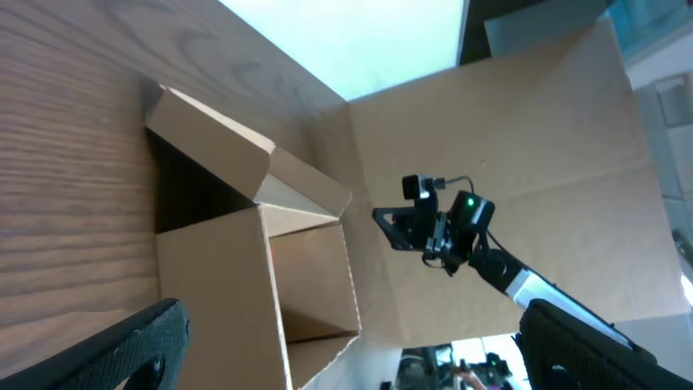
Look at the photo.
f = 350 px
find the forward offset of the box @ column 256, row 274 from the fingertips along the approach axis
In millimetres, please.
I'd say 140 millimetres.
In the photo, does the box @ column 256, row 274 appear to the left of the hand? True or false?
True
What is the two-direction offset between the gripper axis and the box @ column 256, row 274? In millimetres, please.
Move 69 millimetres to the left and 97 millimetres down.
